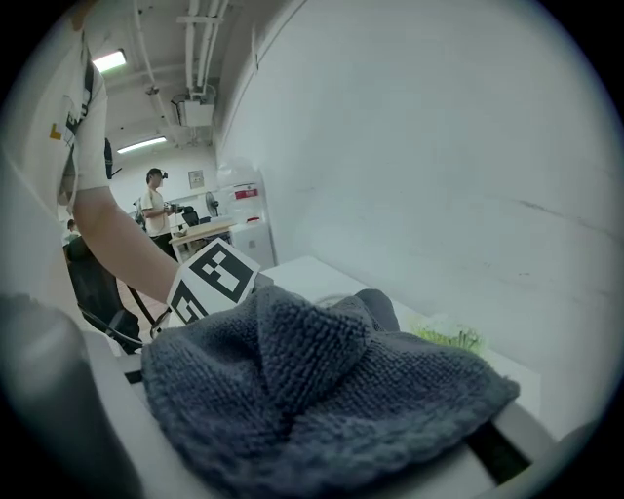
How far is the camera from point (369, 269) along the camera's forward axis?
488mm

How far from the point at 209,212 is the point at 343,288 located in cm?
449.4

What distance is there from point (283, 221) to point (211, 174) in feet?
14.03

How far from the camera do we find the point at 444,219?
0.26m

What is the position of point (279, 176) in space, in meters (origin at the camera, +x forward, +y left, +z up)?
(0.817, 0.195, 0.435)

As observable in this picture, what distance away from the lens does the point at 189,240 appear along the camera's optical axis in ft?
4.43

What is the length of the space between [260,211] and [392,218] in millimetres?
1009

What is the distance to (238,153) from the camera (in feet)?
4.68

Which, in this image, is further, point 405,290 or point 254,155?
point 254,155

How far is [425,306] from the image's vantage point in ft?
1.12

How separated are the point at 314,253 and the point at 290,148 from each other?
552 mm

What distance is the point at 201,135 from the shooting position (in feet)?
9.02

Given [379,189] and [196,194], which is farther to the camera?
[196,194]

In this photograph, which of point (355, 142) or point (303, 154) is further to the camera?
point (303, 154)

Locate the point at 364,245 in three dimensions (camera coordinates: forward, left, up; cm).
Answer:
(47.7, -17.5, 1.5)

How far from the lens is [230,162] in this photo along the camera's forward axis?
3.069ft

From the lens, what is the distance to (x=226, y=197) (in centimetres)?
102.8
